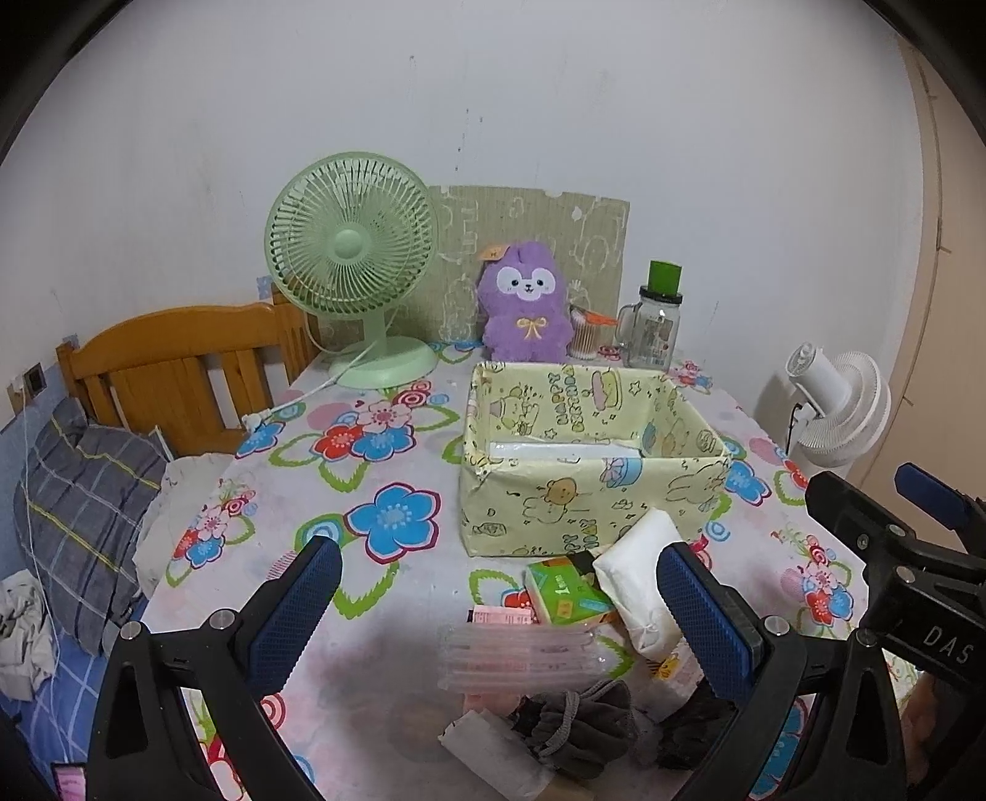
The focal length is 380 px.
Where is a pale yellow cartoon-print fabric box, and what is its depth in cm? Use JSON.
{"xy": [522, 507], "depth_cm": 24.8}
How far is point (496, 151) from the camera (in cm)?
50.3
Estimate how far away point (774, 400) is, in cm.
79.5
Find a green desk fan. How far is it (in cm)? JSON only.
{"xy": [354, 223], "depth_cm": 36.0}
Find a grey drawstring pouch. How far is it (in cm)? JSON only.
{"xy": [577, 732], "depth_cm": 14.7}
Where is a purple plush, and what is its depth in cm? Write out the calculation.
Location: (522, 288)
Edge pixels: (483, 308), (565, 299)
Span in pixels = sqrt((565 - 483)^2 + (308 - 299)^2) = 82 px
Real span ≈ 12.9 cm
Depth = focal length * real span / span in pixels = 380 * 12.9 / 82 = 59.8 cm
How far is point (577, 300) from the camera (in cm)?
65.6
